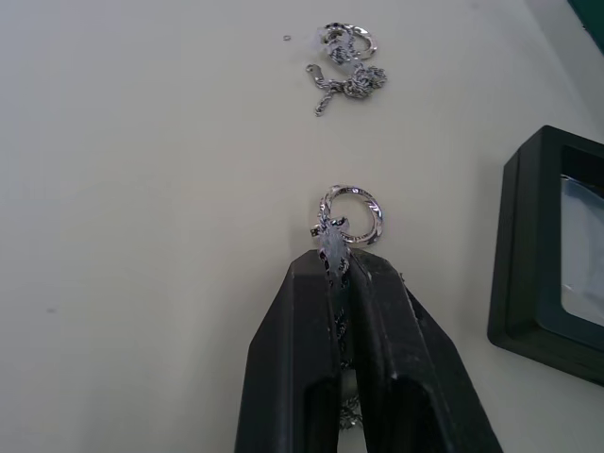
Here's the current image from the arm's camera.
Need depth of pixel (298, 27) from the camera. (Unit: m) Leave out the unit. 0.160
Estimate how far from the lens pixel (540, 381) is. (Unit: m) Leave out the unit. 0.096
Tell me if pixel (536, 217) is nearer to the camera than 0.042 meters. True or false? false
Now determine: pixel (521, 288) or pixel (388, 198), which is farther from the camera? pixel (388, 198)
How much distance separates the camera from pixel (78, 387)? (Unit: m) Leave out the unit. 0.084
Distance from pixel (540, 381) to pixel (535, 221)? (Unit: m) Leave out the unit. 0.042
